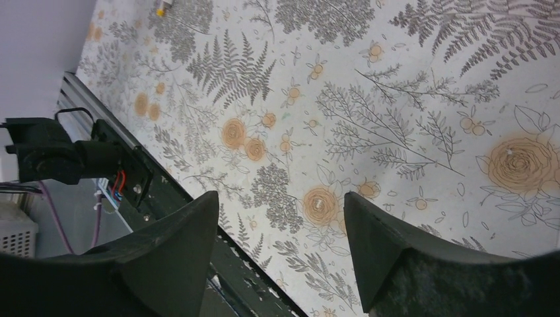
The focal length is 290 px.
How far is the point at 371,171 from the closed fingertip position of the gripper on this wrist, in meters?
0.15

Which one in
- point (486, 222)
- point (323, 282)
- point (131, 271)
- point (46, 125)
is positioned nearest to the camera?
point (131, 271)

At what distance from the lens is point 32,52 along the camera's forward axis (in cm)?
58.0

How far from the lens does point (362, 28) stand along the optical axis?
0.28 metres

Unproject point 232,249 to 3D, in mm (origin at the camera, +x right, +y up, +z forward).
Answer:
(-65, -111, 365)

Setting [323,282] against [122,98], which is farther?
[122,98]

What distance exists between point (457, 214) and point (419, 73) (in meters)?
0.13

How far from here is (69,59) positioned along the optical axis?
2.069ft

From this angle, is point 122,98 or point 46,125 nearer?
point 46,125

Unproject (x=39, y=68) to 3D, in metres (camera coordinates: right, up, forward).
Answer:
(-0.516, 0.199, 0.602)

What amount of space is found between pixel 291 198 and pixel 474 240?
0.17 meters

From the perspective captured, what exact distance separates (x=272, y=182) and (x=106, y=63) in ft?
1.45

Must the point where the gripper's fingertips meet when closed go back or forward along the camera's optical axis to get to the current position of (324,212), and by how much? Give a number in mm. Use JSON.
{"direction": "forward", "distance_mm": 150}

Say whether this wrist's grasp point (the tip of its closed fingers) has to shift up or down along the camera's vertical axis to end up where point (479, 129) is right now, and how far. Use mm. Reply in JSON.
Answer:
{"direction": "up", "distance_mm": 43}

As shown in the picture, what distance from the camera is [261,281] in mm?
341

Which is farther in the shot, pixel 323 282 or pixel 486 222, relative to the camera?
pixel 323 282

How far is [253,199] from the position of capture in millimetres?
350

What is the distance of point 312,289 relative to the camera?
30.6 cm

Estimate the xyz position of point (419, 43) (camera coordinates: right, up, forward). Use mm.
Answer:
(122, 106, 254)

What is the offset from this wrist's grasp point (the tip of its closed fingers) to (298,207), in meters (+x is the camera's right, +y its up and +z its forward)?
(0.019, -0.033, 0.167)

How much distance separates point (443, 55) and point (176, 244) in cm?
25.9

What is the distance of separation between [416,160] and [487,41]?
11.0 centimetres

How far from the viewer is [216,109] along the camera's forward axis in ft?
1.26

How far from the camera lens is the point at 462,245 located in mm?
234

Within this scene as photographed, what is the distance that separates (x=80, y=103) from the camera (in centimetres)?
59.4

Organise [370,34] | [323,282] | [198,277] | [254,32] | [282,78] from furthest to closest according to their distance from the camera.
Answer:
[254,32] > [282,78] > [323,282] > [370,34] > [198,277]

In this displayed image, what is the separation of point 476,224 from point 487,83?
0.372 ft
